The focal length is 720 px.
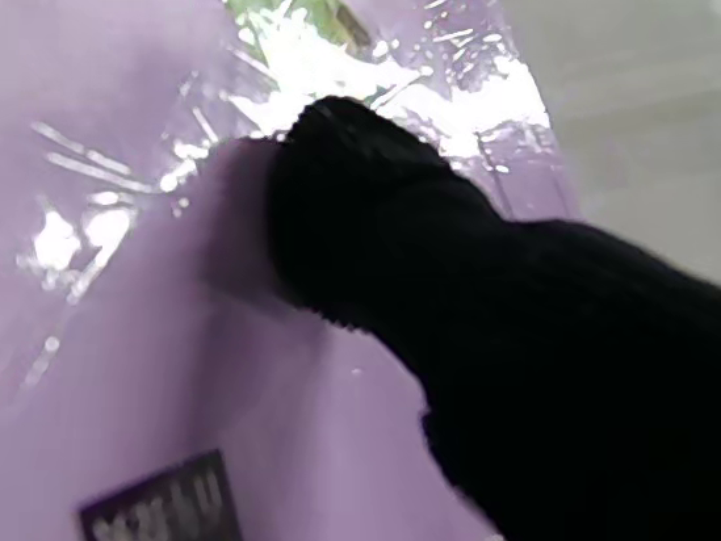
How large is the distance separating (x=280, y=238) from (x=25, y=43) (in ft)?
0.14

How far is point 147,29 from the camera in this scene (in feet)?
0.31

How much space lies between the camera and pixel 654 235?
530 mm

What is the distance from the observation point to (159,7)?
0.10 meters

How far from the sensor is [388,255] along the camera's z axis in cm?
8.4

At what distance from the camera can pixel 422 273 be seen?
79 millimetres

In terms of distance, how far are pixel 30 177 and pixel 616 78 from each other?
0.54 metres

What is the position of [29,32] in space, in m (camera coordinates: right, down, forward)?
(-0.039, -0.028, 0.079)

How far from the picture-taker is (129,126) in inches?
3.48

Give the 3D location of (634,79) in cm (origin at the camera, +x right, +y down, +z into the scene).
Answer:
(19.4, -13.9, 54.9)

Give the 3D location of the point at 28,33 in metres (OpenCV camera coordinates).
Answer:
(-0.039, -0.028, 0.079)

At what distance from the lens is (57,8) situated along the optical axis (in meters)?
0.08

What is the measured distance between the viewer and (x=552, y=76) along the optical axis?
0.55 metres

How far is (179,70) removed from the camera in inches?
3.91
